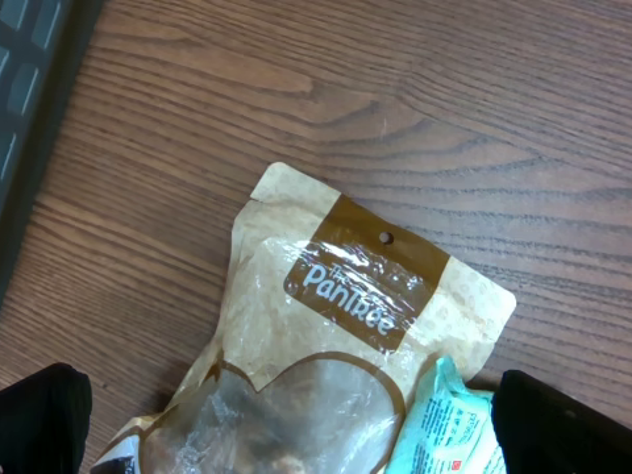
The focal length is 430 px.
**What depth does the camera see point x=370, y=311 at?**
approx. 0.226m

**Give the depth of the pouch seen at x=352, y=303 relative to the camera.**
approx. 0.226m

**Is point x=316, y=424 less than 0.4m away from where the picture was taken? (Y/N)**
Y

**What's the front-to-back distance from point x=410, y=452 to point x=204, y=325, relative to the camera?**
approx. 0.033m

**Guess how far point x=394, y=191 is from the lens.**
approx. 0.244m

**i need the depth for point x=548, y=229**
approx. 0.238m

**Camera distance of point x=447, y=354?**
approx. 0.229m

